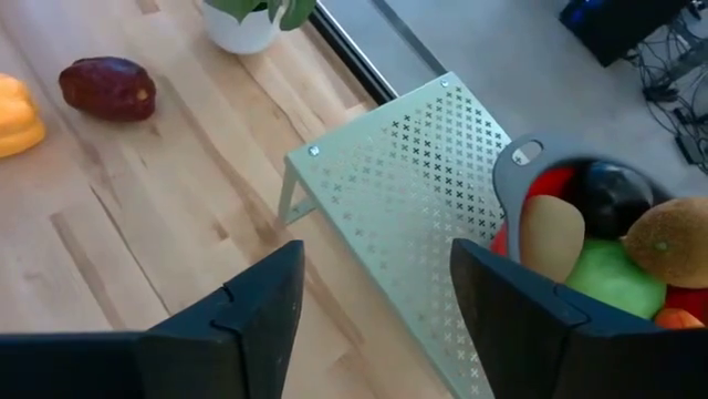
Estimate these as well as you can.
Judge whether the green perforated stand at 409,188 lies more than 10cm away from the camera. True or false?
true

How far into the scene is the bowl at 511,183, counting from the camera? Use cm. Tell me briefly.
The depth at the bowl at 511,183 is 24.8cm.

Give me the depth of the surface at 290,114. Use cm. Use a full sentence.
From where the picture was taken, the surface at 290,114 is about 47.3cm away.

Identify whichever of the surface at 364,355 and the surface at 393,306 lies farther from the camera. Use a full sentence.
Of the surface at 364,355 and the surface at 393,306, the one farther from the camera is the surface at 364,355.

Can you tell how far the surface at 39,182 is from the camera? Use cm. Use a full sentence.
The camera sees the surface at 39,182 at a depth of 35.7cm.

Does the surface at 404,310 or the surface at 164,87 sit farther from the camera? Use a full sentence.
Of the surface at 404,310 and the surface at 164,87, the one with the larger depth is the surface at 164,87.

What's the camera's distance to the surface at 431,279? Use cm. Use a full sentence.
Relative to the camera, the surface at 431,279 sits at a depth of 28.8cm.

